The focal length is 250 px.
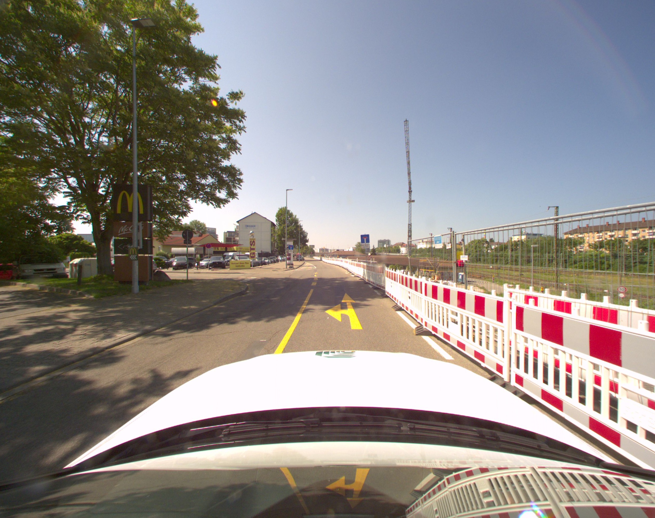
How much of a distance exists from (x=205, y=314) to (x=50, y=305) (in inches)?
179

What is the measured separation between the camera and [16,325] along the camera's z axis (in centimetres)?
518

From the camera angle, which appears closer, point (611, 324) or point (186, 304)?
point (186, 304)

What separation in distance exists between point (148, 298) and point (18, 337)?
159 inches

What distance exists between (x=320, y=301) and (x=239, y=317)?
2.73 metres

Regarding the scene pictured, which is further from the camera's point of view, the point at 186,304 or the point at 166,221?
the point at 166,221

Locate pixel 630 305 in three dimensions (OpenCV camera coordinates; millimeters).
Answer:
(25457, 4031, 20936)

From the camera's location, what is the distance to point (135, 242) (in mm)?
10698

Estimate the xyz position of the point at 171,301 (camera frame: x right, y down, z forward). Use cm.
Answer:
(-537, 145, 822)

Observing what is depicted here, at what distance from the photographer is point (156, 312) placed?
6742mm

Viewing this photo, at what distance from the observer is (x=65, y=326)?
17.4 ft

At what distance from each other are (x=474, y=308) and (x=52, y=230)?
23418mm

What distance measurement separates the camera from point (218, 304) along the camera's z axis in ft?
28.4

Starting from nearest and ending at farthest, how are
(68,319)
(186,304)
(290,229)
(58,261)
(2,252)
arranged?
(68,319) → (186,304) → (2,252) → (58,261) → (290,229)

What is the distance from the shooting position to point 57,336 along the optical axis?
4.70 m

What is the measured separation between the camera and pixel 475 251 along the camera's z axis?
441 centimetres

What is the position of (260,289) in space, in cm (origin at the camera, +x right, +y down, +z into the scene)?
(-352, 157, 1208)

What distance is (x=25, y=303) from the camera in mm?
7409

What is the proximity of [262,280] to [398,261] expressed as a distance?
2543 inches

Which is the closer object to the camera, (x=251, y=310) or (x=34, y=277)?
(x=251, y=310)

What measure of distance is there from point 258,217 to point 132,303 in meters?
73.7

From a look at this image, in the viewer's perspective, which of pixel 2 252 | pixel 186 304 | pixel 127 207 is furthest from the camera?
pixel 2 252

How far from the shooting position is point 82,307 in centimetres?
714
